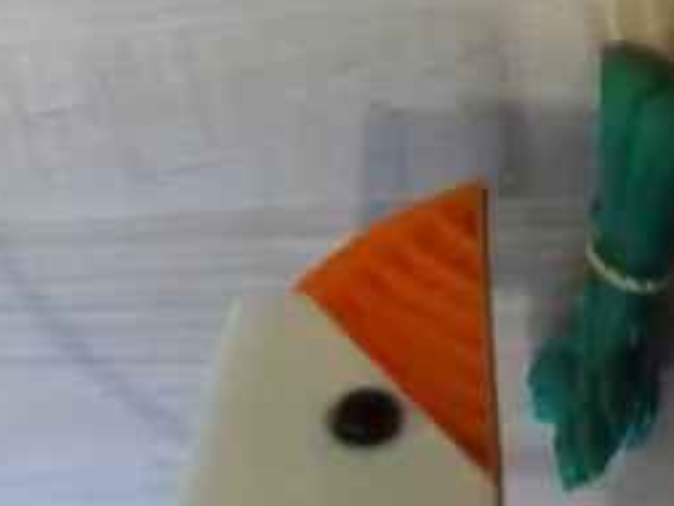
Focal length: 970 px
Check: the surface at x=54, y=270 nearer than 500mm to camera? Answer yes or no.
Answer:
yes
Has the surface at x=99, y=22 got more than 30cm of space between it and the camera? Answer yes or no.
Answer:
no
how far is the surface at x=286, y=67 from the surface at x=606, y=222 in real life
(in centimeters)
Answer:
8.6cm
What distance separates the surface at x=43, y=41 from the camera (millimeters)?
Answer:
251mm
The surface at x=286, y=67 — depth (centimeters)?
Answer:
23.8cm
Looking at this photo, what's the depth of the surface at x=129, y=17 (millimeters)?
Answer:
243mm
